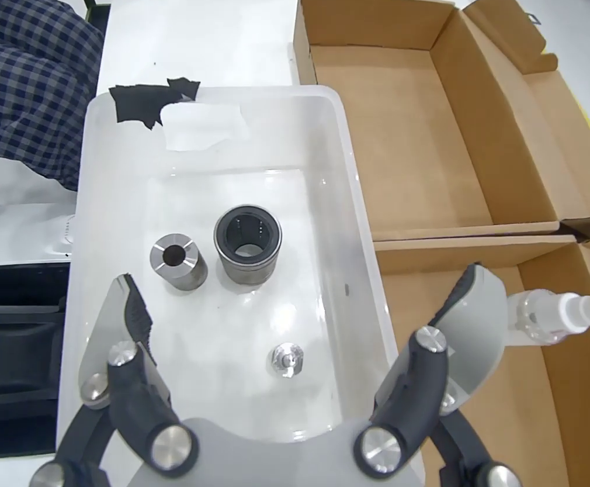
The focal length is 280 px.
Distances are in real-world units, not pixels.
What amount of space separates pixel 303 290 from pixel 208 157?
159 mm

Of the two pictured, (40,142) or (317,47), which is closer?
(317,47)

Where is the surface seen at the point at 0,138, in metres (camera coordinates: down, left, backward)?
(-0.170, 0.473, -0.417)

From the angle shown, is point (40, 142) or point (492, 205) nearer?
point (492, 205)

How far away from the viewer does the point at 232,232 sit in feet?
0.738

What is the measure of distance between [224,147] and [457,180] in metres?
0.275

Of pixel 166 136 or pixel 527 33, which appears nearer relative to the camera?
pixel 166 136

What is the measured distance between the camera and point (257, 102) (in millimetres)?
224

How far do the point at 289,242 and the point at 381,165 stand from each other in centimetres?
15.0

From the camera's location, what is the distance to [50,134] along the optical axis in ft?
1.491

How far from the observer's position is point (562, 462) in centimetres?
24.3

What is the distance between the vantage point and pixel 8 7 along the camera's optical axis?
16.32 inches

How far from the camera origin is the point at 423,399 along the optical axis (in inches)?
2.70

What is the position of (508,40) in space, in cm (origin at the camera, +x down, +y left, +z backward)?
(-30.6, -32.1, -40.5)

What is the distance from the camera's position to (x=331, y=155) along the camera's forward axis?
24.4 centimetres

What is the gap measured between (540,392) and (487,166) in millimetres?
255

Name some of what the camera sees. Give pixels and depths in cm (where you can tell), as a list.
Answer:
- clear bin [357, 204]
- spray bottle [568, 312]: 16.7 cm

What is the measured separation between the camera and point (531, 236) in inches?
9.73
